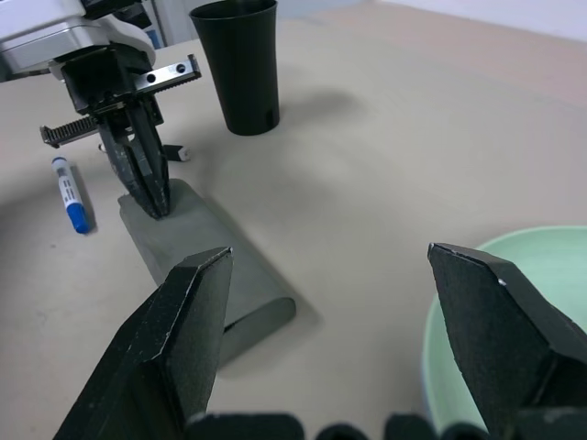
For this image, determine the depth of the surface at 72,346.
In this image, the depth of the surface at 72,346 is roughly 8.2 inches.

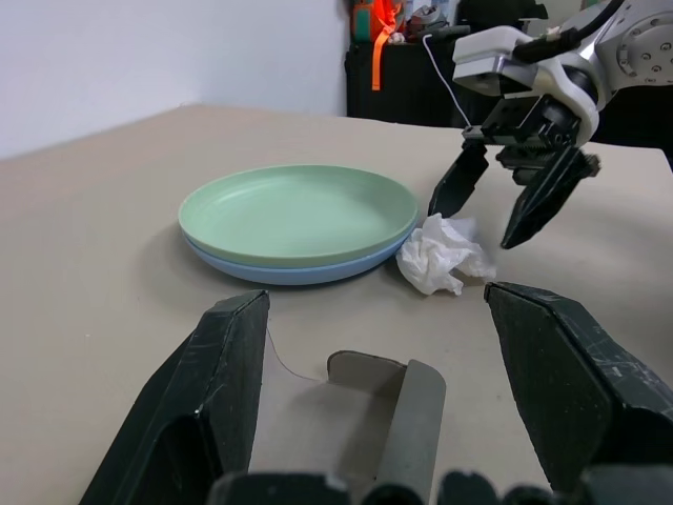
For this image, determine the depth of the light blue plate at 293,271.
In this image, the depth of the light blue plate at 293,271 is roughly 10.6 inches.

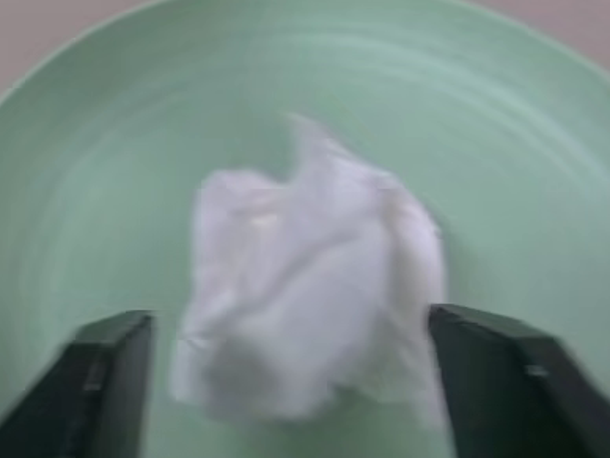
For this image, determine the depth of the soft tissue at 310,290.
In this image, the depth of the soft tissue at 310,290 is roughly 5.3 inches.

